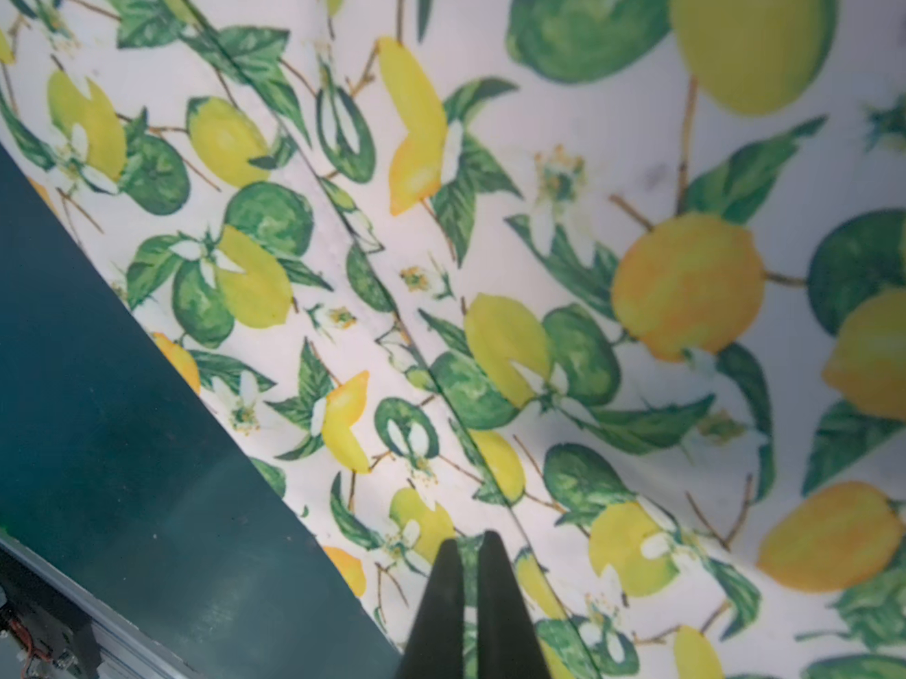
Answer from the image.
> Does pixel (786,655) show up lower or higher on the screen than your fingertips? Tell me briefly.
In the image, pixel (786,655) appears lower than the fingertips.
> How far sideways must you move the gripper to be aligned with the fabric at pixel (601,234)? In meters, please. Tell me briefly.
About 0.026 m right, I think.
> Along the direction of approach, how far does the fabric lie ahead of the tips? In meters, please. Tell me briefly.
Roughly 0.015 m ahead of the tips.
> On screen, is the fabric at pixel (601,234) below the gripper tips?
No.
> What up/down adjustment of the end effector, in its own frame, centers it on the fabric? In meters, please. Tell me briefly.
Estimate: 0.061 m up.
